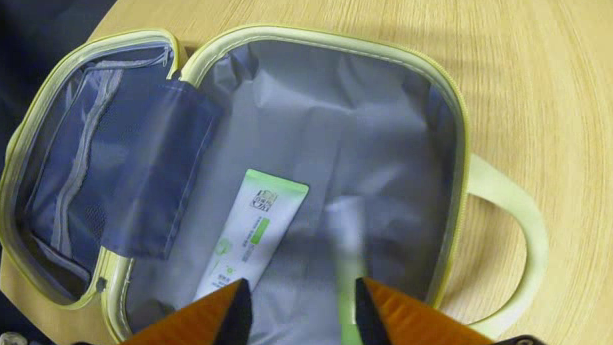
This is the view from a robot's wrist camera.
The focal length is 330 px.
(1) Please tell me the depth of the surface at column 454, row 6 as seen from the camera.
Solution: Estimated at 295 millimeters.
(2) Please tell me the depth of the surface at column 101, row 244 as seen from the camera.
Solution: Estimated at 192 millimeters.
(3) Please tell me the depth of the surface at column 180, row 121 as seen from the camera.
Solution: Estimated at 241 millimeters.
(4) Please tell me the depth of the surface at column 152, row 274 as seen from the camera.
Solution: Estimated at 227 millimeters.
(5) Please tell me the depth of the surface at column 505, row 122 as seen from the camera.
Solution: Estimated at 257 millimeters.
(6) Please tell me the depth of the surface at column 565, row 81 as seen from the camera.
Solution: Estimated at 249 millimeters.
